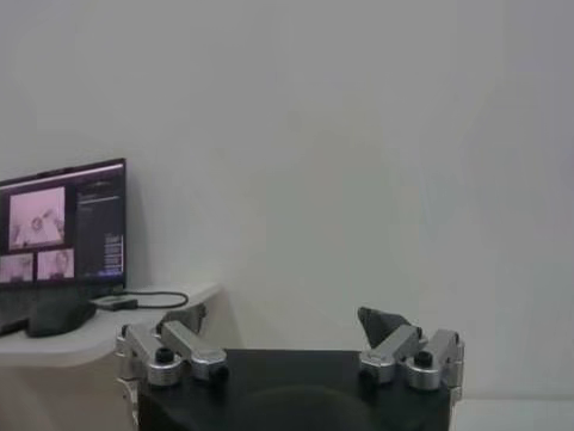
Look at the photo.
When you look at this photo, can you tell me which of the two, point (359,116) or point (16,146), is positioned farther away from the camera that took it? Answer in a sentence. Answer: That's point (16,146).
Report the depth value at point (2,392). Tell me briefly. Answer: 81.1 cm from the camera.
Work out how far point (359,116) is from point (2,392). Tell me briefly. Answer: Roughly 92.9 cm.
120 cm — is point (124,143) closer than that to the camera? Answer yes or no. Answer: Yes.
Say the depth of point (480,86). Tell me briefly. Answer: Close to 61.5 cm.
